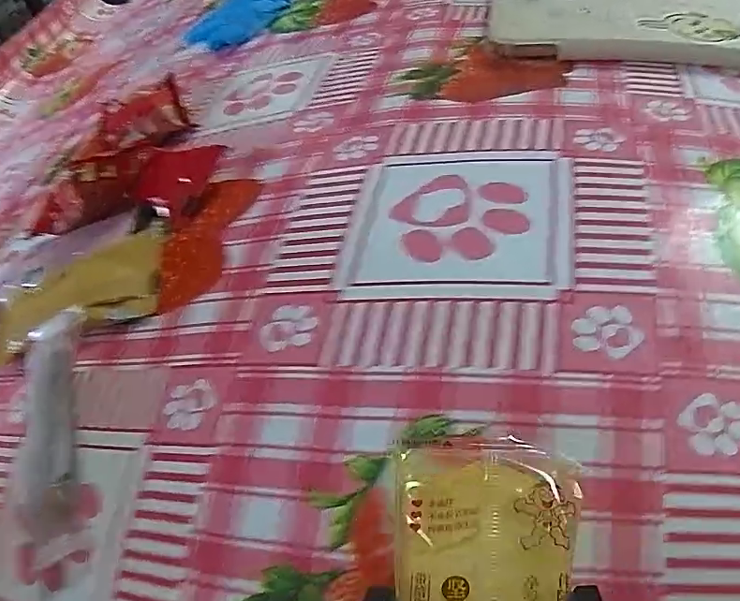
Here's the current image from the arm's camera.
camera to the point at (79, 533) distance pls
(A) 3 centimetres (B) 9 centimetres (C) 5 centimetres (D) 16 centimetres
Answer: (D) 16 centimetres
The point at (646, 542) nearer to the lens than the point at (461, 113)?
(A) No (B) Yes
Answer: (B) Yes
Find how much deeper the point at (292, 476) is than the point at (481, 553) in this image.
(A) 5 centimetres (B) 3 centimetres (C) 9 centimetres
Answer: (A) 5 centimetres
